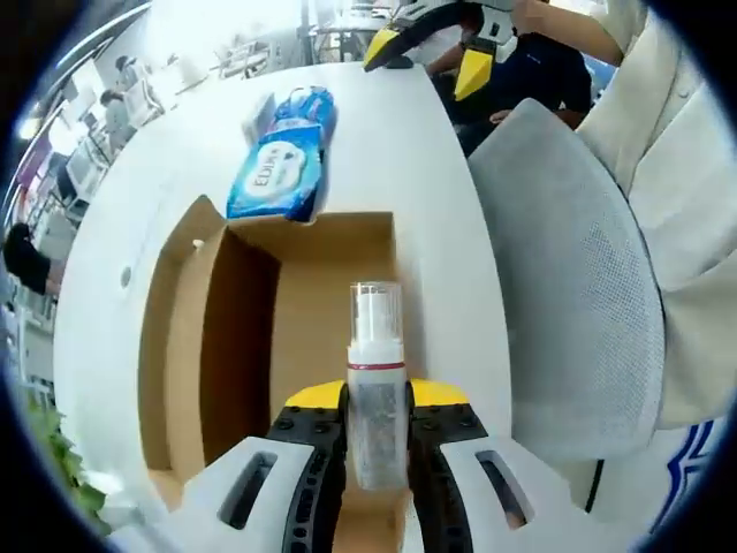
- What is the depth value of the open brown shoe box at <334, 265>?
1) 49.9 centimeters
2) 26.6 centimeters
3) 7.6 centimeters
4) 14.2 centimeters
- 2)
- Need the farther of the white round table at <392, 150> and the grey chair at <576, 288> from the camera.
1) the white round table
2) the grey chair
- 1)
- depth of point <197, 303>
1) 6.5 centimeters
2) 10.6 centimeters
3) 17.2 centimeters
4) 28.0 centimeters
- 3)
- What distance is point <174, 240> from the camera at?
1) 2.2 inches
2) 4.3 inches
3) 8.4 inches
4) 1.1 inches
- 3)
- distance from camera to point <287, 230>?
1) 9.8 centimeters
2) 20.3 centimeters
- 2)
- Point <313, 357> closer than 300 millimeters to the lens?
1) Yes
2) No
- 1)
